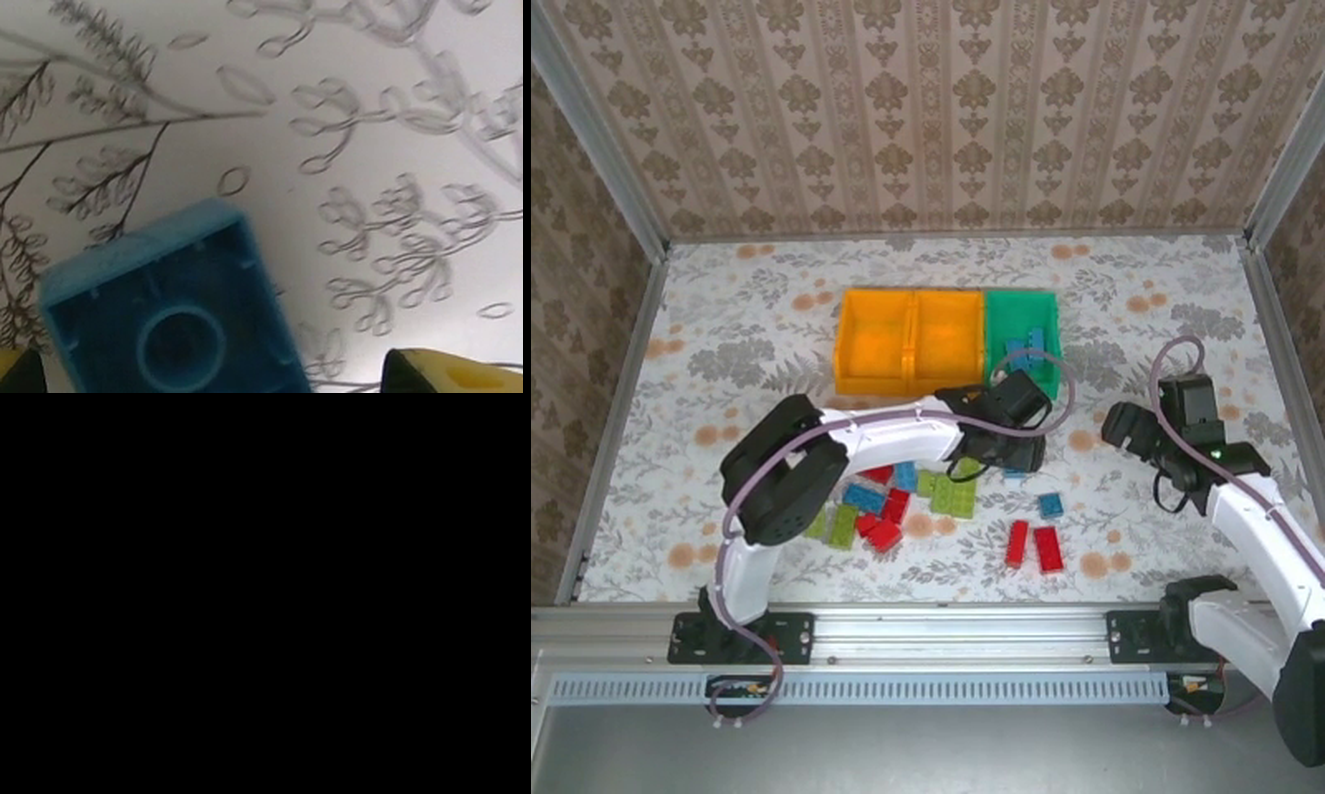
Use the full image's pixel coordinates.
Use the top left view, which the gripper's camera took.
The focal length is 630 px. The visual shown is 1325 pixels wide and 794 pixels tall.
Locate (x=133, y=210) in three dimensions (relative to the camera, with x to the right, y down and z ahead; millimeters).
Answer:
(-23, 2, 110)

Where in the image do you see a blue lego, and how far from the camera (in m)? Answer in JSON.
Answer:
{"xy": [198, 380], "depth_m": 0.094}

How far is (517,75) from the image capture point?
0.131 m

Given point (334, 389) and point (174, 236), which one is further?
point (334, 389)

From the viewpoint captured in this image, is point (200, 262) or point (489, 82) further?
point (489, 82)

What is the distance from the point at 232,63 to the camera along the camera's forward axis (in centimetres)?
11.2

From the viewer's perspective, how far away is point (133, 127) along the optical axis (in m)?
0.108

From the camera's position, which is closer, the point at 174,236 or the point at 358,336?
the point at 174,236

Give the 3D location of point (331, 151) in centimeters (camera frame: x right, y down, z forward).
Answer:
(1.3, -0.8, 12.0)

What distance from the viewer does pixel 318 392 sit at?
0.125 metres

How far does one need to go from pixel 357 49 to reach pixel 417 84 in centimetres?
1.4

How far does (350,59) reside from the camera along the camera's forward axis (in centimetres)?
11.9

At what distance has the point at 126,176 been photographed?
0.357ft

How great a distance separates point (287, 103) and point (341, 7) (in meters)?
0.021

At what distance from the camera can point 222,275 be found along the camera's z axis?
9.9cm

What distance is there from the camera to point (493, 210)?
13.2cm

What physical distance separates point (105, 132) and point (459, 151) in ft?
0.227

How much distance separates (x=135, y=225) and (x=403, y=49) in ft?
0.200
